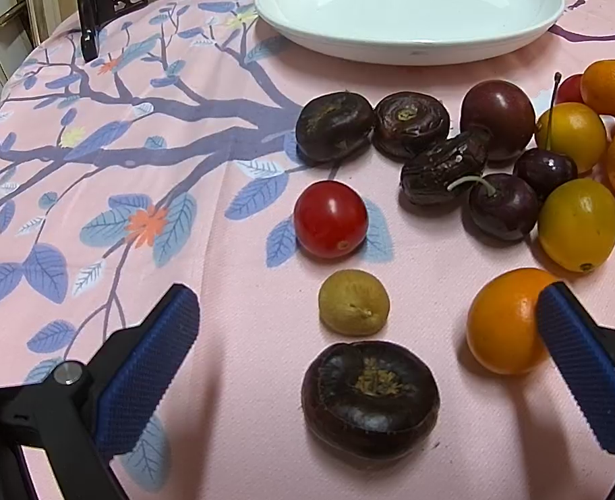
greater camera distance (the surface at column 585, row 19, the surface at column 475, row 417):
The surface at column 585, row 19
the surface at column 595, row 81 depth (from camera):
15.1 centimeters
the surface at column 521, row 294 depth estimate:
11.6 centimeters
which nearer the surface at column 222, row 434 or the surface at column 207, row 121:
The surface at column 222, row 434
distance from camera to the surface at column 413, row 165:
16.8 centimeters
